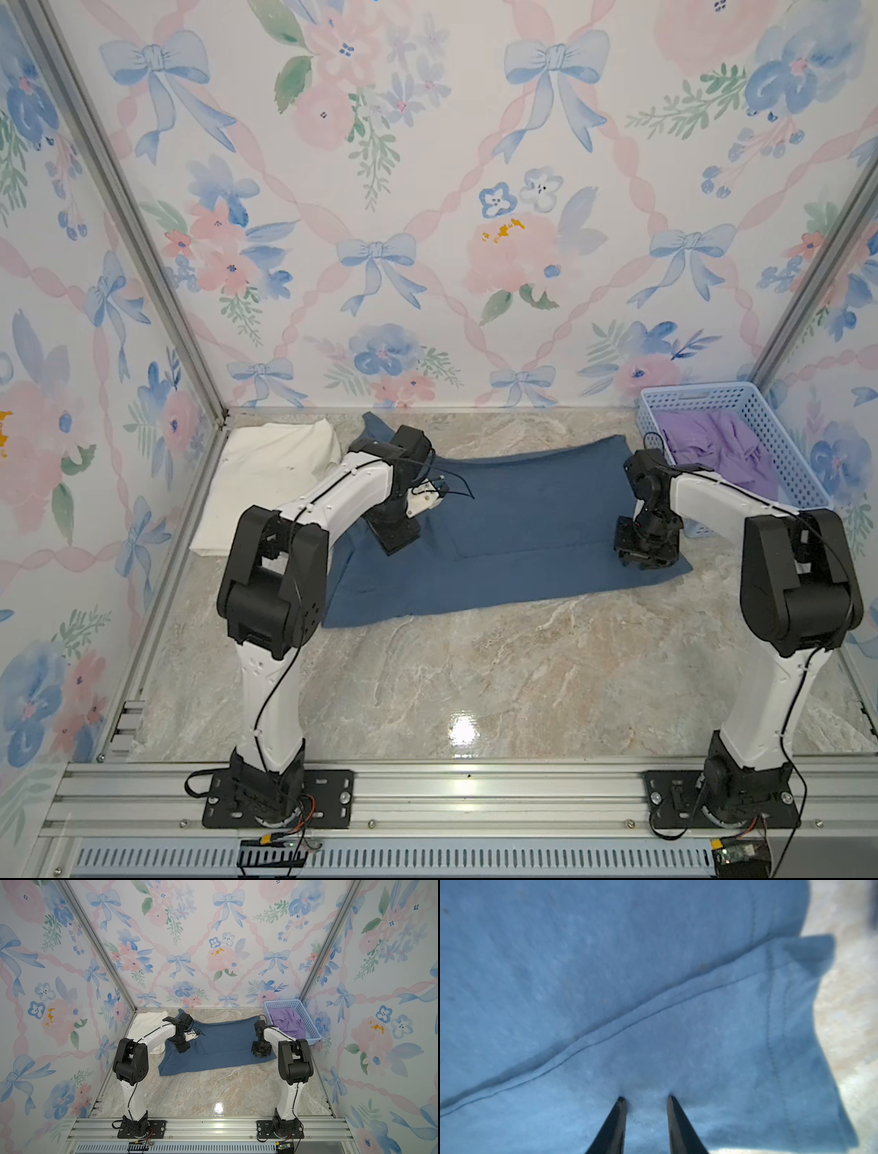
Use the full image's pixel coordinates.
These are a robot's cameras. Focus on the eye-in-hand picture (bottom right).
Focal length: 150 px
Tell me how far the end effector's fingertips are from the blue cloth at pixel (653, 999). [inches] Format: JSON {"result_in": 2.5}
